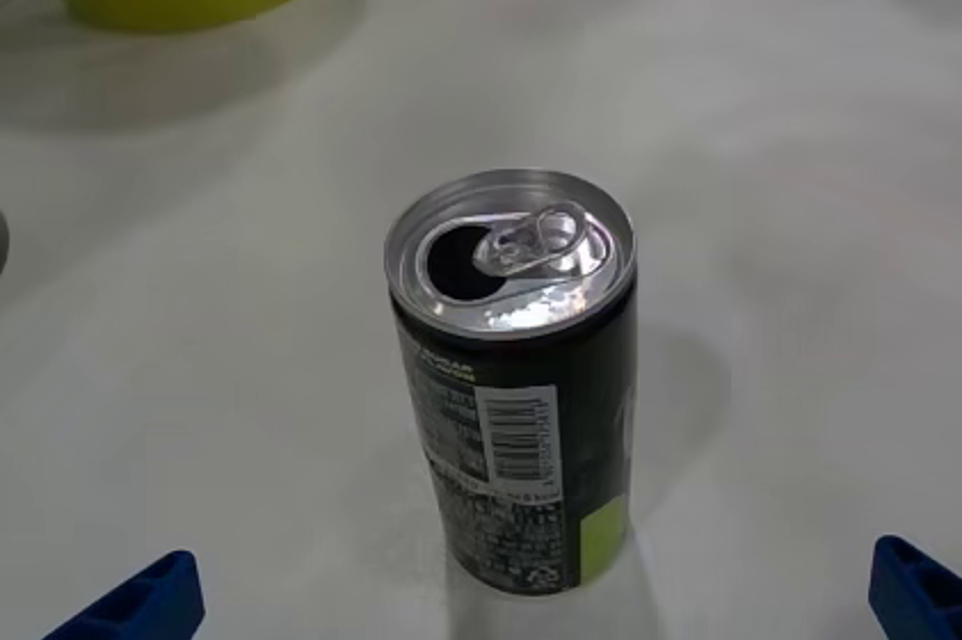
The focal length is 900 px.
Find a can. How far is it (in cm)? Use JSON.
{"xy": [515, 325], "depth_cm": 17.2}
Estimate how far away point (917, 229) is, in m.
0.342
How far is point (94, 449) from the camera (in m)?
0.284
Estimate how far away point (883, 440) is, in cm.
27.3
